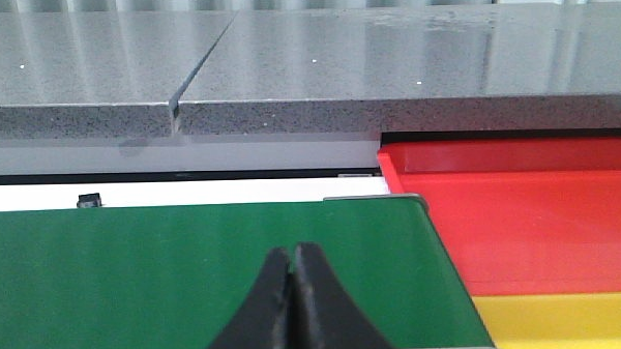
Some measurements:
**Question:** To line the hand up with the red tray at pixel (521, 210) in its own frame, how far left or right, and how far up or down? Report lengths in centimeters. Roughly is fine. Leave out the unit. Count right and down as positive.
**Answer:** (22, 16)

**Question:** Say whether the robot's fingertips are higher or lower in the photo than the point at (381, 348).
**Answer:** higher

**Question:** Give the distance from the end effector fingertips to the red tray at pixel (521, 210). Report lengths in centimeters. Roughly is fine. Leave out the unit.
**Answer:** 44

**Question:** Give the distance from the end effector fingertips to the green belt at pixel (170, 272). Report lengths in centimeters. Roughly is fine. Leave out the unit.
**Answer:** 22

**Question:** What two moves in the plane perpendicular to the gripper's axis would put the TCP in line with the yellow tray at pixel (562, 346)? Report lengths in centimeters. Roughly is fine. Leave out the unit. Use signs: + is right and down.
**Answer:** (17, 17)

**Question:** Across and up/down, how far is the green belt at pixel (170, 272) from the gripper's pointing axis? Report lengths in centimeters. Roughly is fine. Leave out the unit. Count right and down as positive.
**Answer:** (-8, 11)

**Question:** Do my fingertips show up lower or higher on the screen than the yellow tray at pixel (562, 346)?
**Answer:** higher

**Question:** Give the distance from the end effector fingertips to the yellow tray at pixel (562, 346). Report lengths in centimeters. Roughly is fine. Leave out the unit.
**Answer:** 30

